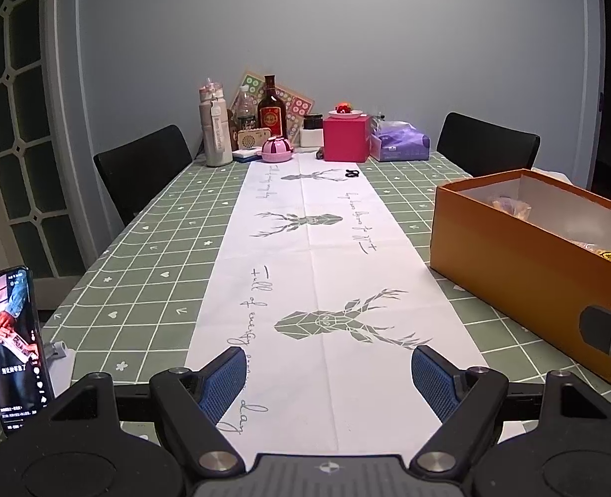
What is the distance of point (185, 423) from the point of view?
71 mm

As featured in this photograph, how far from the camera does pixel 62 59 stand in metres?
1.059

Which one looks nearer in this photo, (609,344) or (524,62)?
(609,344)

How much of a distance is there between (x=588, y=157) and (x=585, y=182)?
0.394ft

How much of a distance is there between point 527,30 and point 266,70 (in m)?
1.011

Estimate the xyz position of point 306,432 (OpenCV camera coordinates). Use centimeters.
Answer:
(0.0, 14.4, 26.8)

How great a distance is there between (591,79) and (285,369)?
1.699 metres

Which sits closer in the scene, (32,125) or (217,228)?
(217,228)

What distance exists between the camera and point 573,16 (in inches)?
39.64

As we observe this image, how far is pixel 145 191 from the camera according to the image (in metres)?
0.914

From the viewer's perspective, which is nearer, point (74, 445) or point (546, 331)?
point (74, 445)

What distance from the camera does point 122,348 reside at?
36.6 centimetres

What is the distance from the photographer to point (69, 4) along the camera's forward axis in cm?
96.1

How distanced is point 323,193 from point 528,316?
1.659ft

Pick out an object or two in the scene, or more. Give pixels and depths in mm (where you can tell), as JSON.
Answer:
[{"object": "purple tissue pack", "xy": [399, 144], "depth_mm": 965}, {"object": "open orange box", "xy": [526, 271], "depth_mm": 336}, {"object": "white deer-print runner", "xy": [317, 271], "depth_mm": 488}, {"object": "pink box", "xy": [347, 139], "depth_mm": 972}, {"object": "phone", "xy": [11, 351]}]

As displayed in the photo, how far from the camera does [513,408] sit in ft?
0.276

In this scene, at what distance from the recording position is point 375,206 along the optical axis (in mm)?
692

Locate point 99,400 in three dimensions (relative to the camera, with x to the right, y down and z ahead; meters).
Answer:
(-0.051, 0.036, 0.076)
